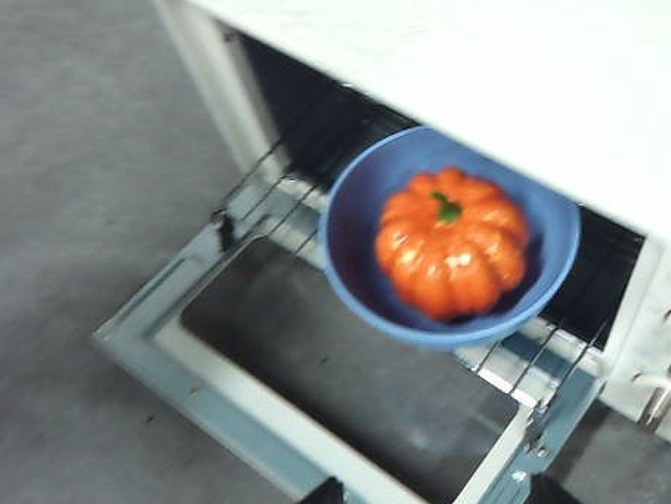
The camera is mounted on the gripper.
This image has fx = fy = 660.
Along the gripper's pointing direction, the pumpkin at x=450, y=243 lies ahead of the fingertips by 22.9 centimetres.
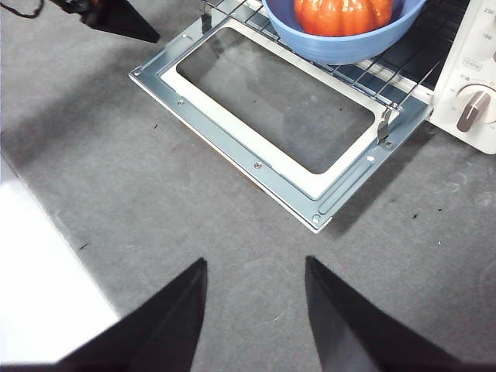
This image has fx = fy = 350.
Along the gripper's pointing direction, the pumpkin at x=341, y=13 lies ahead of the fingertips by 20.7 centimetres.
